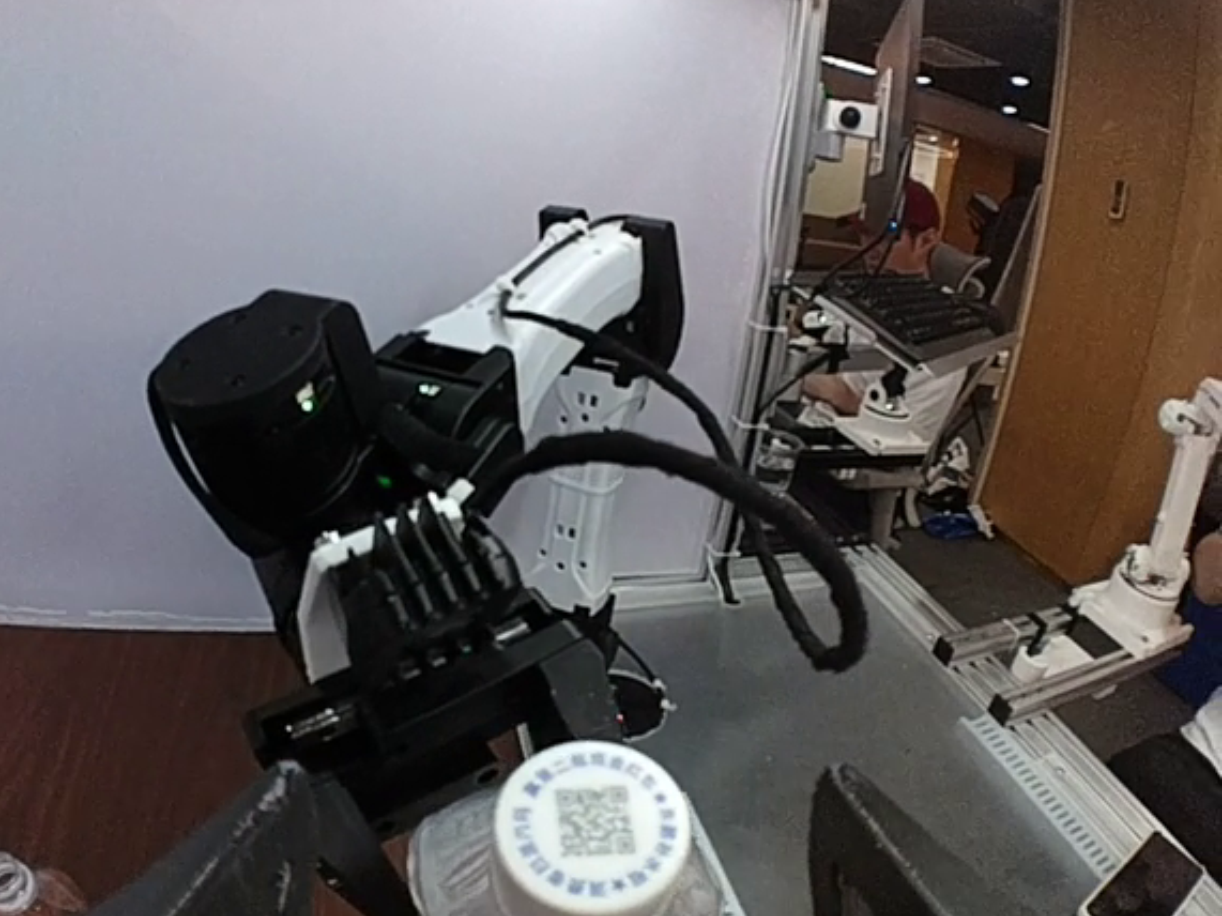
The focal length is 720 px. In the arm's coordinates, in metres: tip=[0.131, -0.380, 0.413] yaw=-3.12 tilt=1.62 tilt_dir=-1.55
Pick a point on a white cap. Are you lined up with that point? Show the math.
White cap: at (591, 816)
Going straight down, the gripper lands at: (565, 811)
Gap right in the picture ≈ 0.004 m
Gap up in the picture ≈ -0.003 m
Picture right, in the arm's axes = (cos(yaw), sin(yaw)) = (cos(-3.12), sin(-3.12)) = (-1.000, -0.022)
Picture up, in the arm's axes = (-sin(yaw), cos(yaw)) = (0.022, -1.000)
Move = gap right × picture right + gap up × picture up = 0.004 × (-1.000, -0.022) + (-0.003) × (0.022, -1.000) = (-0.004, 0.003) m
Goal = tip + move = (0.131, -0.380) + (-0.004, 0.003) = (0.127, -0.377) m
Distance to move = √((-0.004)² + 0.003²) = 0.005 m
Lined up (within 0.02 m)? 0.005 < 0.02, so yes
